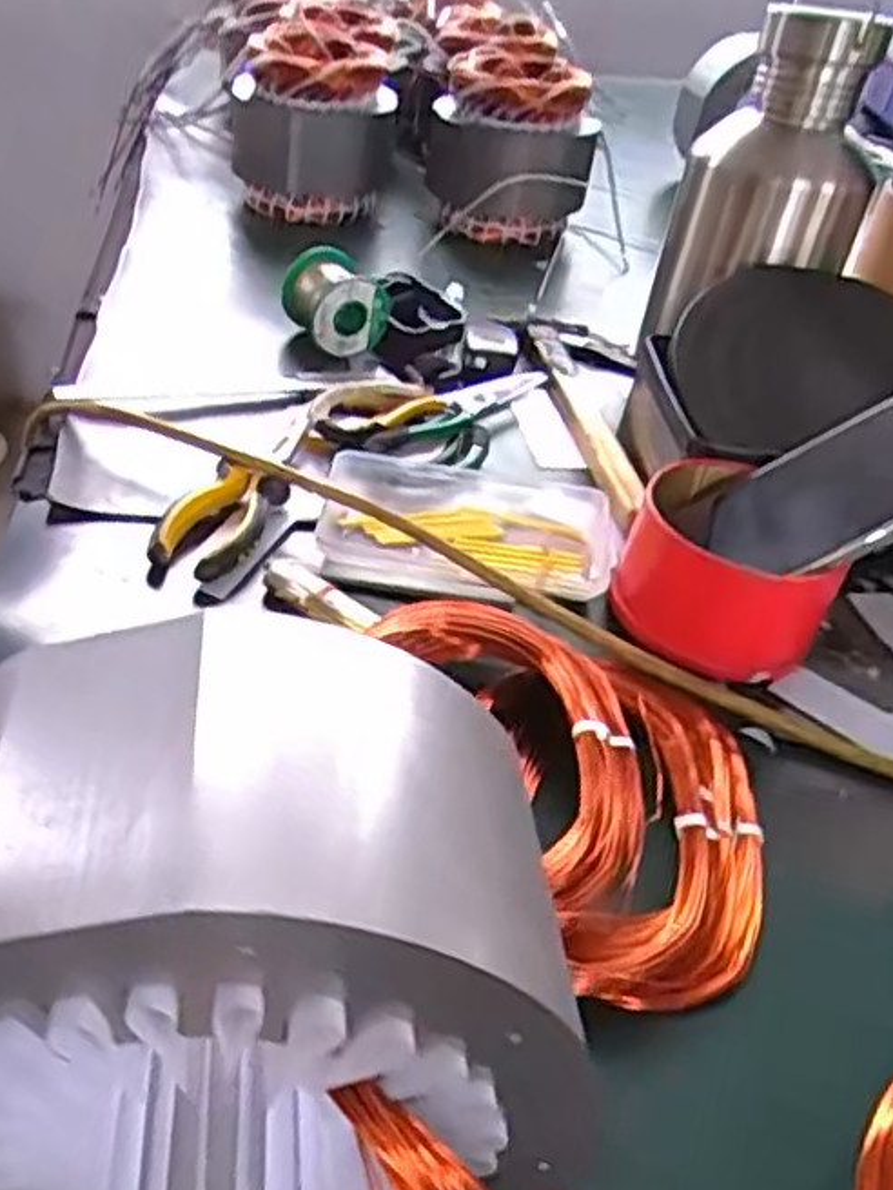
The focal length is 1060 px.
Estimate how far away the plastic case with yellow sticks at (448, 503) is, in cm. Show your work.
Endpoints: (321, 512), (617, 559)
Physical size ~ 16.8 cm
Apparent size = sqrt((617 - 321)**2 + (559 - 512)**2) = 300 px
Distance from the camera = focal length * physical size / apparent size = 1060 * 16.8 / 300 = 59.4 cm
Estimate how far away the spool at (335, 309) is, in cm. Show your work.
Endpoints: (290, 265), (379, 341)
Physical size ~ 8.6 cm
Apparent size = sqrt((379 - 290)**2 + (341 - 265)**2) = 117 px
Distance from the camera = focal length * physical size / apparent size = 1060 * 8.6 / 117 = 77.9 cm
